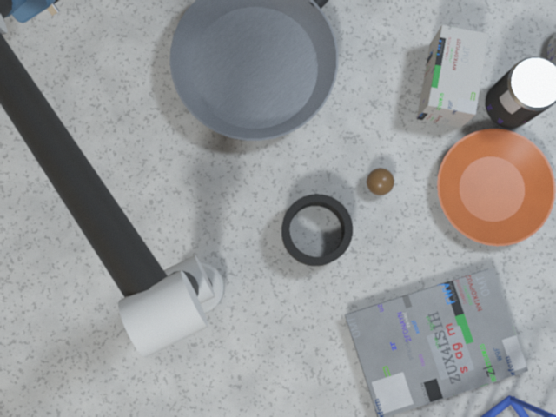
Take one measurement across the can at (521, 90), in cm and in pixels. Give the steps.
Actual span ≈ 7.2 cm
Opposite edges: (508, 70), (538, 115)
Span in pixels = √((538 - 508)² + (115 - 70)²) = 54 px
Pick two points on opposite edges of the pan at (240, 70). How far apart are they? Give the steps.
Actual span ≈ 23.7 cm
Opposite edges: (170, 70), (337, 70)
Span in pixels = 337 - 170 = 167 px
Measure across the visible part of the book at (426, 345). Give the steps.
Actual span ≈ 21.8 cm
Opposite edges: (361, 367), (510, 319)
Span in pixels = √((510 - 361)² + (367 - 319)²) = 157 px
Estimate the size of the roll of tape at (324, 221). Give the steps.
Actual span ≈ 10.0 cm
Opposite edges: (291, 255), (342, 204)
Span in pixels = √((342 - 291)² + (255 - 204)²) = 72 px
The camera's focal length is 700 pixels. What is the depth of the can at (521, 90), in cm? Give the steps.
Distance from the camera = focal length × actual span / span in pixels = 700 × 7.2 / 54 = 93.3 cm
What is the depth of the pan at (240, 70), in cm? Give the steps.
Distance from the camera = focal length × actual span / span in pixels = 700 × 23.7 / 167 = 99.3 cm
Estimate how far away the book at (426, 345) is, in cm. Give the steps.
Distance from the camera = focal length × actual span / span in pixels = 700 × 21.8 / 157 = 97.2 cm
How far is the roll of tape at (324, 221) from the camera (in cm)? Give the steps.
Distance from the camera = focal length × actual span / span in pixels = 700 × 10.0 / 72 = 97.2 cm
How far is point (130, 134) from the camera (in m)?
1.030
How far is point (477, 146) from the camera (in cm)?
101.8
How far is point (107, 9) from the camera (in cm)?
105.3
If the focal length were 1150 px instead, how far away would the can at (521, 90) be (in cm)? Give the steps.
Distance from the camera = focal length × actual span / span in pixels = 1150 × 7.2 / 54 = 153.3 cm
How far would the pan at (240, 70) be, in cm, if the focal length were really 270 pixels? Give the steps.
Distance from the camera = focal length × actual span / span in pixels = 270 × 23.7 / 167 = 38.3 cm
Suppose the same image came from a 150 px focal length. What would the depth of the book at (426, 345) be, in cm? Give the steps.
Distance from the camera = focal length × actual span / span in pixels = 150 × 21.8 / 157 = 20.8 cm
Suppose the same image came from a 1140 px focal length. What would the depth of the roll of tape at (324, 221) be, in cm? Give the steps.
Distance from the camera = focal length × actual span / span in pixels = 1140 × 10.0 / 72 = 158.3 cm
